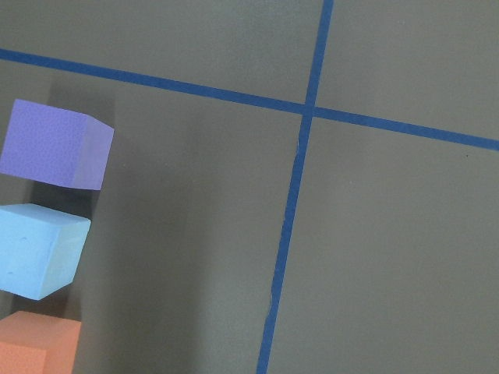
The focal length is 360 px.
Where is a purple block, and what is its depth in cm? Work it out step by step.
Position in the image: (54, 146)
Opposite edges: (48, 182), (65, 110)
Apparent size = √((65 - 48)² + (182 - 110)²) = 74 px
Physical size ≈ 6.0 cm
Depth = focal length × physical size / apparent size = 360 × 6.0 / 74 = 29.2 cm
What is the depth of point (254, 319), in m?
0.35
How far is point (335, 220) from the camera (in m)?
0.35
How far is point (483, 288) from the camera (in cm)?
35.6
